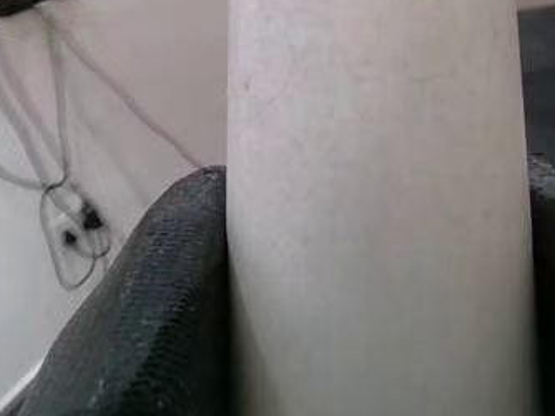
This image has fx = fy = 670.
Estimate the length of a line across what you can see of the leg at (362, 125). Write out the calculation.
Physical span ≈ 3.3 cm
Edges: (228, 130), (524, 120)
Span in pixels = √((524 - 228)² + (130 - 120)²) = 296 px
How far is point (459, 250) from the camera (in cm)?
6.7
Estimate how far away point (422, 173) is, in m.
0.067
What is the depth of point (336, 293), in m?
0.066
